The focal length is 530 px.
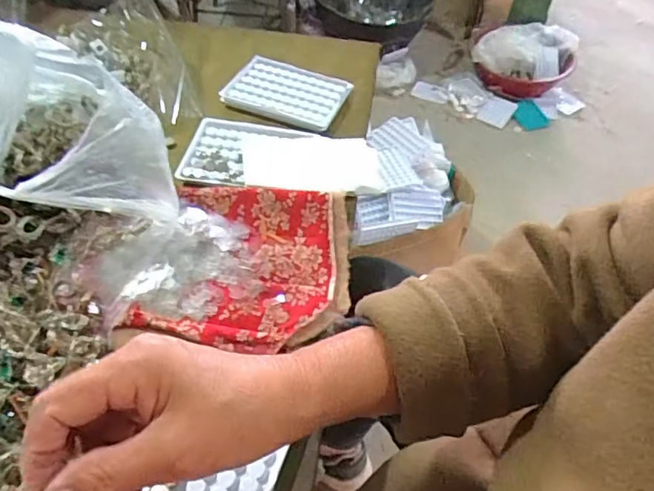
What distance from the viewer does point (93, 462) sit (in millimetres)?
224

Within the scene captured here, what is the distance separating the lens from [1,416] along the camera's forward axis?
350mm

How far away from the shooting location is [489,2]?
71.73 inches

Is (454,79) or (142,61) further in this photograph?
(454,79)

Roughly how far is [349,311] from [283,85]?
1.003 ft

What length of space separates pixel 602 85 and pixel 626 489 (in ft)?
6.13

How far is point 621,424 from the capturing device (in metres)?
0.21

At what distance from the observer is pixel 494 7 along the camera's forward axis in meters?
1.85

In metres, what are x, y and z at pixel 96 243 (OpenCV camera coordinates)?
(-0.192, -0.002, 0.438)

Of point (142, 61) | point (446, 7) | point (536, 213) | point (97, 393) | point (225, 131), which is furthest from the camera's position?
point (446, 7)

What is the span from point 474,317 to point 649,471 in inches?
4.16

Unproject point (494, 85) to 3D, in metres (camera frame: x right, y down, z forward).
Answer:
(0.556, -0.531, 1.753)

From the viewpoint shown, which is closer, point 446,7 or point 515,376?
point 515,376

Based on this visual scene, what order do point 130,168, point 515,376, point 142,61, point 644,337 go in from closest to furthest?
point 644,337 → point 515,376 → point 130,168 → point 142,61

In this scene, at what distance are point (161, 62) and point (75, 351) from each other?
0.37 m

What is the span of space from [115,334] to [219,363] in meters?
0.18

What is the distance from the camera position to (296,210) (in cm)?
47.0

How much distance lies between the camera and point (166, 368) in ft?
0.78

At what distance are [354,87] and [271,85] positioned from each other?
0.10m

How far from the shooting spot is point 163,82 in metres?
0.59

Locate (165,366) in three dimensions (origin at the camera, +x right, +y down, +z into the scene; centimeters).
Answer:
(-7.2, 5.4, 23.7)

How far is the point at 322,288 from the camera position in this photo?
0.43m

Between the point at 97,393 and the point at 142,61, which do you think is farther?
the point at 142,61
